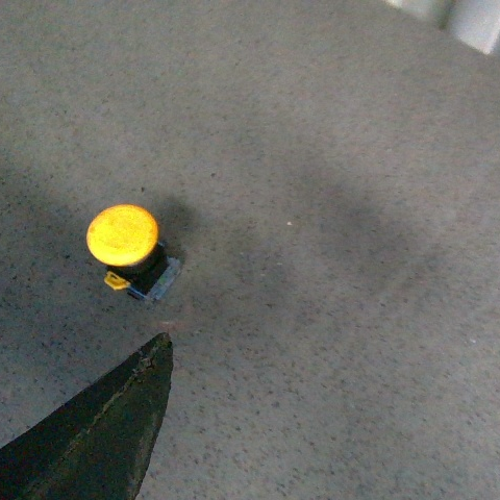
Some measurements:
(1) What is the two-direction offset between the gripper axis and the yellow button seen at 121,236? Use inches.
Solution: 4.2 in left, then 1.1 in down.
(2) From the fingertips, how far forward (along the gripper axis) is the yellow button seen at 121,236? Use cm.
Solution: 11.3 cm.
